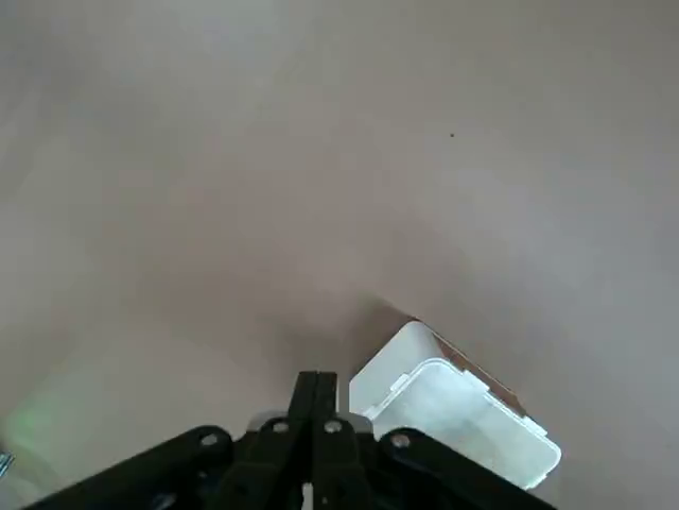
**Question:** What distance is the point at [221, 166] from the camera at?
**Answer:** 45.1 cm

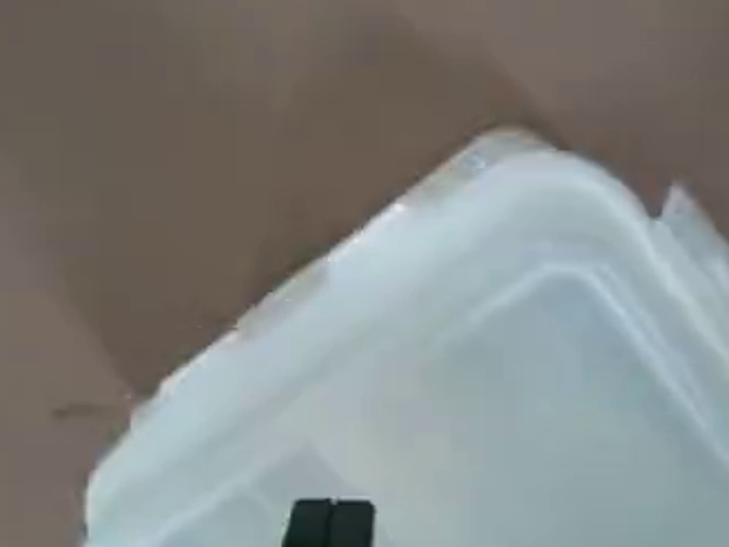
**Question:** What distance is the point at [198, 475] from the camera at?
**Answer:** 19.6 cm

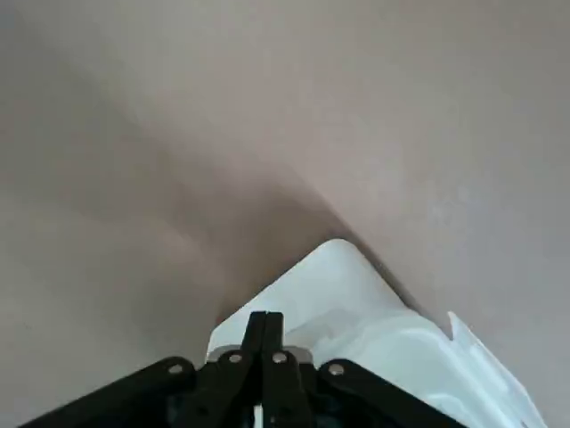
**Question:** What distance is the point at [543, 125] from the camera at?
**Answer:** 23.7 cm

